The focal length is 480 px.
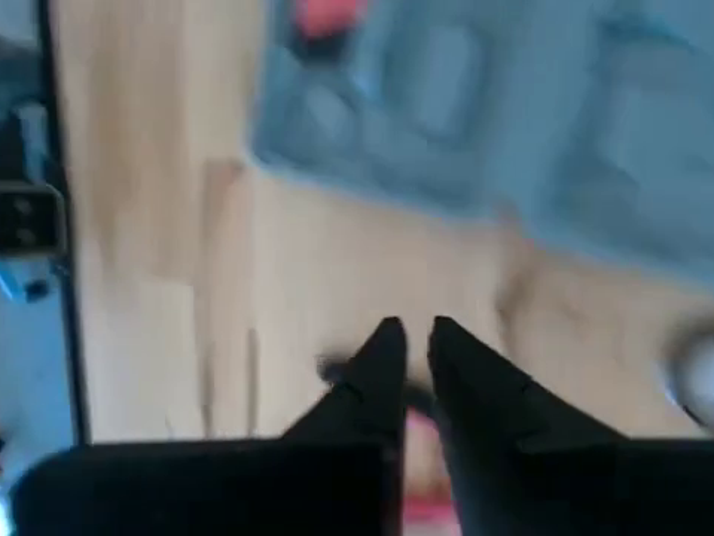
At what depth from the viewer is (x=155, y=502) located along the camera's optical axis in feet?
0.119

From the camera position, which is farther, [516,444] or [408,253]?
[408,253]

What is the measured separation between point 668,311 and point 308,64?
0.659ft

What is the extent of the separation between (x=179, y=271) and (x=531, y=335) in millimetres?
205

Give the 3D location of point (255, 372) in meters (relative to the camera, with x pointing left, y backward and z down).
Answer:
(0.059, -0.285, 0.062)

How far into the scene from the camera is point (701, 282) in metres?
0.189

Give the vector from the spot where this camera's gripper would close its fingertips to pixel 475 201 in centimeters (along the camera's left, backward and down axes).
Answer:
(-4.0, -11.1, -4.9)

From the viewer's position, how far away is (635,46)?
18.3 centimetres

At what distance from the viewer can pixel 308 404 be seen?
0.274 metres

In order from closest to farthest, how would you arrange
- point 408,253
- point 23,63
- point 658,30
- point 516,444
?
point 516,444 → point 658,30 → point 408,253 → point 23,63

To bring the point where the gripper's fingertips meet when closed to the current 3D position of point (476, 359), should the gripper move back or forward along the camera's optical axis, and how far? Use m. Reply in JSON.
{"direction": "back", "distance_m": 0.024}

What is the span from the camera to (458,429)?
85 millimetres

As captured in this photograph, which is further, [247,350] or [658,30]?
[247,350]

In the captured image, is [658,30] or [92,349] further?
[92,349]

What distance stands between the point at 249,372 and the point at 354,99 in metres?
0.165

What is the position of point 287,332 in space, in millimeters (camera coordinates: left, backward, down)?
(38, -271, 36)

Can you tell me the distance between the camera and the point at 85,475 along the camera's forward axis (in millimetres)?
36

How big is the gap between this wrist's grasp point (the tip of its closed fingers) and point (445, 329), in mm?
11

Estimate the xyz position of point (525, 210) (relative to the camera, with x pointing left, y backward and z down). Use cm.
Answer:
(-7.6, -21.1, -2.6)

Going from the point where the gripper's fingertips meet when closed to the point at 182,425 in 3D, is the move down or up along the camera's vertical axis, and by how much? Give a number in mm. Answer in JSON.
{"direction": "down", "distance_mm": 83}

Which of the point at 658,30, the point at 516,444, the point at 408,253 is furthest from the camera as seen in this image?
the point at 408,253

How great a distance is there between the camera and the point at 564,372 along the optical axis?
0.216 meters

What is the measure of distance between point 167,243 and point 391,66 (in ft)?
0.553

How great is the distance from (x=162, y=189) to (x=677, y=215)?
0.266 meters

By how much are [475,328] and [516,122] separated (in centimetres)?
9.6

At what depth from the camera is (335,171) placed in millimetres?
244

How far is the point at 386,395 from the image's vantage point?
0.232 ft
